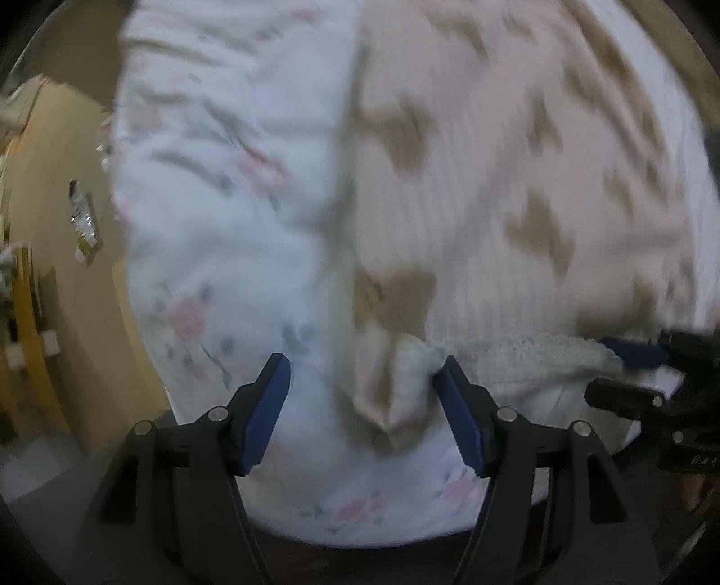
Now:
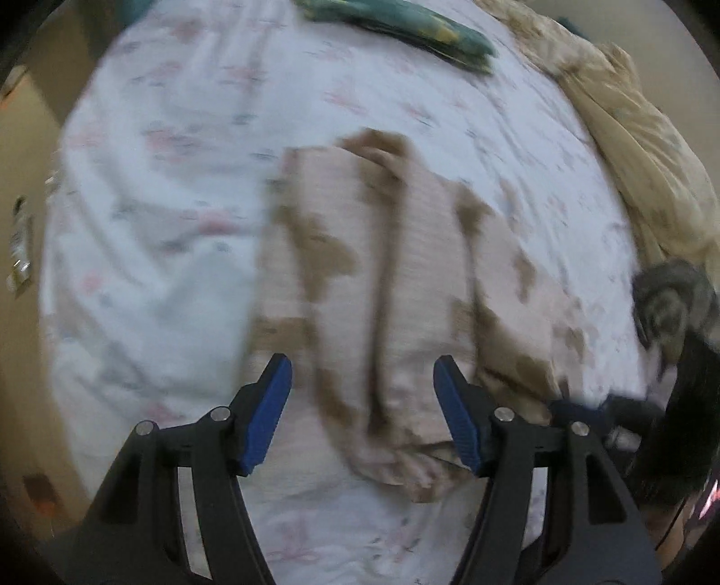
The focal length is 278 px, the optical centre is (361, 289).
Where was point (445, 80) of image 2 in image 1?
out of view
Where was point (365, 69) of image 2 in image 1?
out of view
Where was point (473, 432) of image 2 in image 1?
on the gripper
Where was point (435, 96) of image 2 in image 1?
out of view
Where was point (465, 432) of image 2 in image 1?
on the gripper
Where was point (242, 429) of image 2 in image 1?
on the gripper
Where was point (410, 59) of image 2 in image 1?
out of view
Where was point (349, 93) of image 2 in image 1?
out of view
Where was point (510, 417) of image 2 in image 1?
on the gripper
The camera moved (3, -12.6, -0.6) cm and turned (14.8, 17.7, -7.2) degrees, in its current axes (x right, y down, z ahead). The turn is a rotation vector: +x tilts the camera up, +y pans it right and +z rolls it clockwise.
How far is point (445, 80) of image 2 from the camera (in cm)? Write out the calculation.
Match in image 1: out of view, so can't triangulate
Depth ≈ 26.8 cm
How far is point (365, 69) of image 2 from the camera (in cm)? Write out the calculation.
Match in image 1: out of view, so can't triangulate
Depth ≈ 22.6 cm
